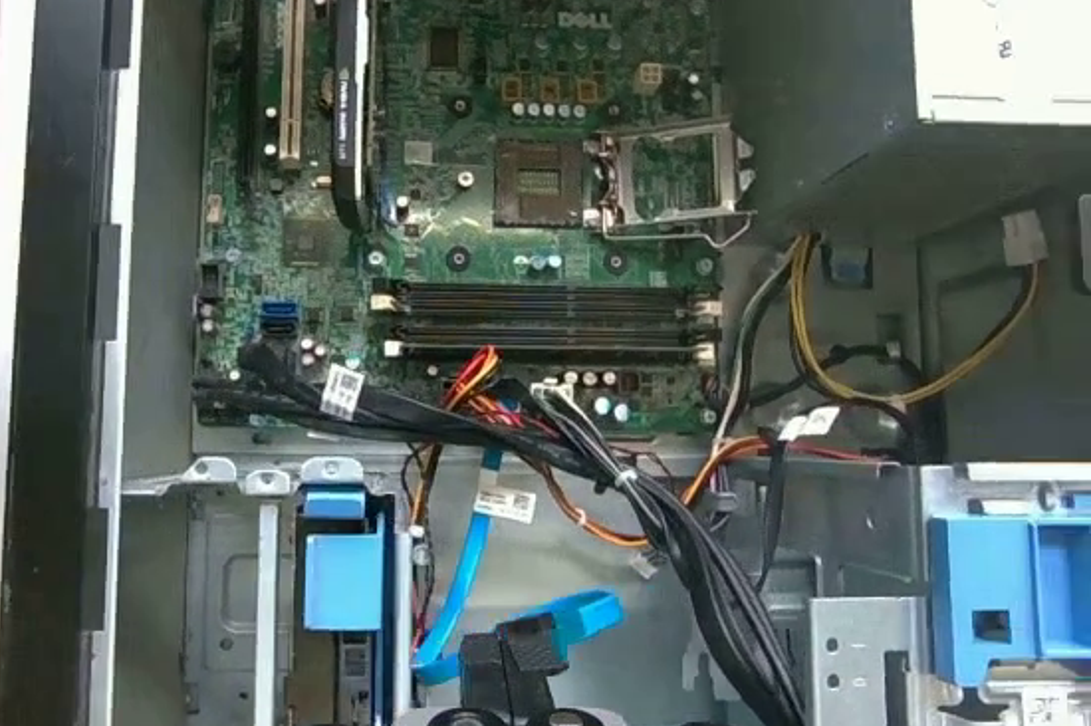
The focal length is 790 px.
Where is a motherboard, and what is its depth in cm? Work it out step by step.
Location: (516, 143)
Opposite edges: (207, 145), (730, 174)
Apparent span = sqrt((730 - 207)^2 + (174 - 145)^2) = 524 px
Physical span ≈ 24.3 cm
Depth = focal length * physical span / apparent span = 790 * 24.3 / 524 = 36.6 cm
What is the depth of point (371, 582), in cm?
22.1
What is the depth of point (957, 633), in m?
0.213
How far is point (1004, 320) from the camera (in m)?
0.321
